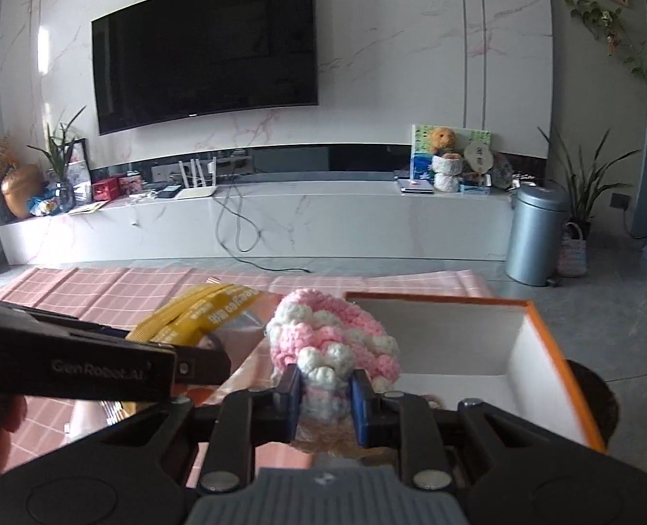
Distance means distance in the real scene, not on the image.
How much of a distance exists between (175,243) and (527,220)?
164.9cm

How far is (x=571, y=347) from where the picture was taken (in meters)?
1.036

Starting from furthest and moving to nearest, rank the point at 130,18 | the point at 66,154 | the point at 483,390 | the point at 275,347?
the point at 66,154
the point at 130,18
the point at 483,390
the point at 275,347

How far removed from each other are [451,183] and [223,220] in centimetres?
108.0

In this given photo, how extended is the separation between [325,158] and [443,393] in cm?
154.7

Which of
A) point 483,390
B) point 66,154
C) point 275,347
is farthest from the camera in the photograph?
point 66,154

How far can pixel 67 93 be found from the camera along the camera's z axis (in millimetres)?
1660

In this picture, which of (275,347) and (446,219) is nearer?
(275,347)

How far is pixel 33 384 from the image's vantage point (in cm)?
7.5

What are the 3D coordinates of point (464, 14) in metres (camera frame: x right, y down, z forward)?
(0.674, -1.229, 1.366)

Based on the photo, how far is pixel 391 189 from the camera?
1.644 m

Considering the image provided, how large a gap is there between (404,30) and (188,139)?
4.045 feet

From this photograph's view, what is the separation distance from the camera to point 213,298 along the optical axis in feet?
0.660

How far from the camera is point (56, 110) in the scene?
171.1 centimetres

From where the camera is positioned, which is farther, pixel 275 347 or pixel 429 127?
pixel 429 127

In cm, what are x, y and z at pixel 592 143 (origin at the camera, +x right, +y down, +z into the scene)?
(150.0, -71.0, 154.4)

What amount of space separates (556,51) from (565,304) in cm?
132.6

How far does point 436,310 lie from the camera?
0.381 meters

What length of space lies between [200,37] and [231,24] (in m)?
0.165

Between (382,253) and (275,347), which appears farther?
(382,253)

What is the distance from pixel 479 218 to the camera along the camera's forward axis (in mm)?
1558

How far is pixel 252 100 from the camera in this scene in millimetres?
1567

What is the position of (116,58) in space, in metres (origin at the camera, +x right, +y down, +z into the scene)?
(-1.093, -1.112, 1.474)
